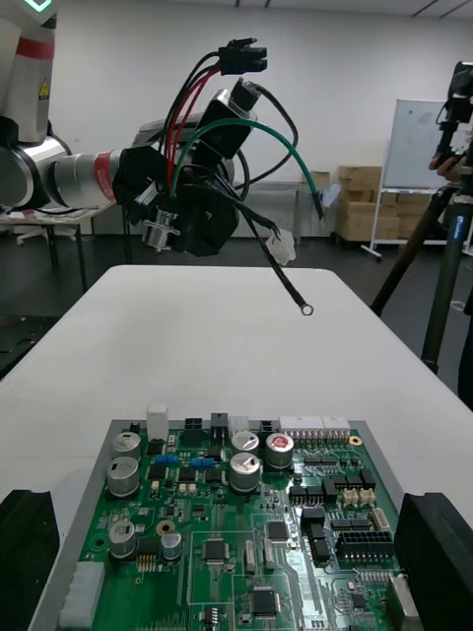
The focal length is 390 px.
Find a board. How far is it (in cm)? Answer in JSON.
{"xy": [201, 588], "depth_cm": 17.6}
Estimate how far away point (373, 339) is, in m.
0.78
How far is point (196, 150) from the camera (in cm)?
37.1
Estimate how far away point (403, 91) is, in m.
4.55
